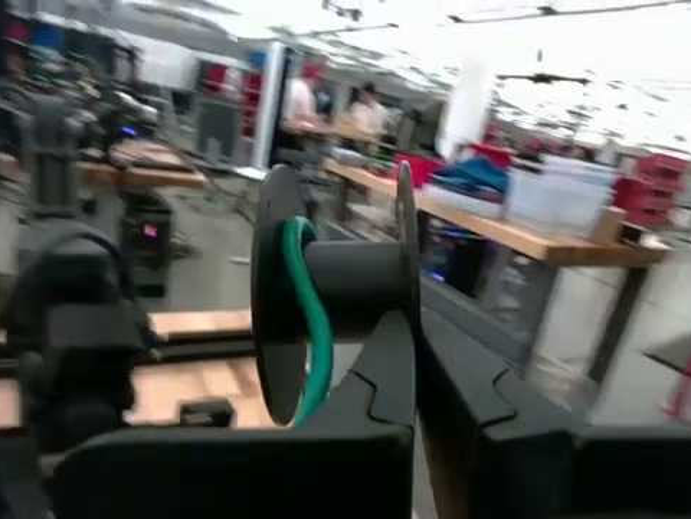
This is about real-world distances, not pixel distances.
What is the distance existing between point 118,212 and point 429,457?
7.792 ft

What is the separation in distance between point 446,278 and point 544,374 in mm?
1806

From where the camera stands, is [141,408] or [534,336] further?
[534,336]

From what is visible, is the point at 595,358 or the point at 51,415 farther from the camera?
the point at 595,358

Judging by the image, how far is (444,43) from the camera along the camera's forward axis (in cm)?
480.5

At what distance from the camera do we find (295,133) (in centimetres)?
482.6

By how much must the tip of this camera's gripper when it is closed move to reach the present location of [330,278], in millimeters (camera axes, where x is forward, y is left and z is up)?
(14, 18, 13)

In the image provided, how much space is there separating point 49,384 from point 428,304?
1465 mm

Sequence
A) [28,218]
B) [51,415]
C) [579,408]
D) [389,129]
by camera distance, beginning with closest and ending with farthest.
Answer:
[51,415] < [28,218] < [579,408] < [389,129]

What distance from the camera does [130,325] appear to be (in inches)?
12.11

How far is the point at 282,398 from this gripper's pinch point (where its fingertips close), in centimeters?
3.8

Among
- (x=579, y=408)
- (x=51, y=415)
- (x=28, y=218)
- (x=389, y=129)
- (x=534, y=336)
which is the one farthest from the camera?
(x=389, y=129)

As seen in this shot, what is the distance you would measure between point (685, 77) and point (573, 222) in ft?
12.492

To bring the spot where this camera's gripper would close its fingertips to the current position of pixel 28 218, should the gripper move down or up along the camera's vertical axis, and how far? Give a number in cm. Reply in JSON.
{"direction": "up", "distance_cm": 5.3}

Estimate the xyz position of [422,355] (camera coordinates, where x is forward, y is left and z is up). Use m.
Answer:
(0.086, -0.014, -0.018)

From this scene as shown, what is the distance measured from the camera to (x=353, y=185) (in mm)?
2156

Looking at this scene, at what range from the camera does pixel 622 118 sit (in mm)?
4239

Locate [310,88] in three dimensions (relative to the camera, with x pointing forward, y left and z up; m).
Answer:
(5.157, 0.382, 1.888)

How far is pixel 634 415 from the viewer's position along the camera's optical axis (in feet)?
7.894

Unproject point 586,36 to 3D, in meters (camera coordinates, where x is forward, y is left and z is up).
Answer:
(4.209, -2.247, 2.068)

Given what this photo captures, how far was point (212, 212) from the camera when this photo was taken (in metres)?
4.609

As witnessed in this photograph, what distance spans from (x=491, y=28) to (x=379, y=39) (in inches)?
47.21

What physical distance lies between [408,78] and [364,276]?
543.5 centimetres

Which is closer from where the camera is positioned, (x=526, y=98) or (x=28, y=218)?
(x=28, y=218)

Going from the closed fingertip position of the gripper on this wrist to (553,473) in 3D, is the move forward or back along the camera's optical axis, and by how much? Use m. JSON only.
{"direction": "back", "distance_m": 0.067}

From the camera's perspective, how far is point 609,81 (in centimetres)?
419.2

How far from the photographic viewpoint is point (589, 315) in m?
3.855
